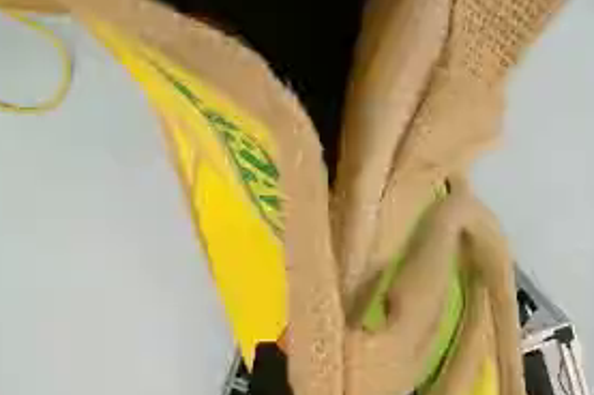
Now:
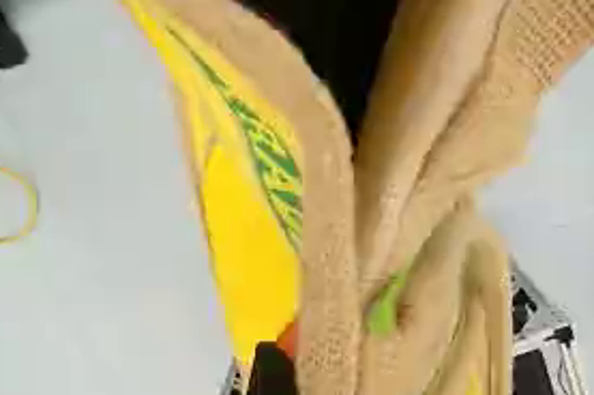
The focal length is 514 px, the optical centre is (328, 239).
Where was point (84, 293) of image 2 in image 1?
[85, 190]
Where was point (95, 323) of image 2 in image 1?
[87, 225]
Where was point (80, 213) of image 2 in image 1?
[107, 105]
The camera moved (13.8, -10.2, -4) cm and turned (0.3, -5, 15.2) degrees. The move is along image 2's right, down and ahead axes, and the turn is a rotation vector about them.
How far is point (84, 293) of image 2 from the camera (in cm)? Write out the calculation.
In image 1: (85, 190)
Lens distortion: small
Without the rotation = (85, 190) rotated by (-0.3, 5, -15.2) degrees = (134, 252)
Parallax in x = 134 - 84 = 50 px
Pixels from centre = 134 - 328 = -194 px
Depth = (focal length * move right - pixels from centre * move ahead) / parallax = (514 * 13.8 - (-194) * (-4)) / 50 = (7093.2 - 776) / 50 = 6317.2 / 50 = 126.3 cm
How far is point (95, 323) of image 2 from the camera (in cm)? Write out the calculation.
In image 1: (87, 225)
Lens distortion: small
Without the rotation = (87, 225) rotated by (-0.3, 5, -15.2) degrees = (144, 284)
Parallax in x = 144 - 95 = 49 px
Pixels from centre = 144 - 328 = -184 px
Depth = (focal length * move right - pixels from centre * move ahead) / parallax = (514 * 13.8 - (-184) * (-4)) / 49 = (7093.2 - 736) / 49 = 6357.2 / 49 = 129.7 cm
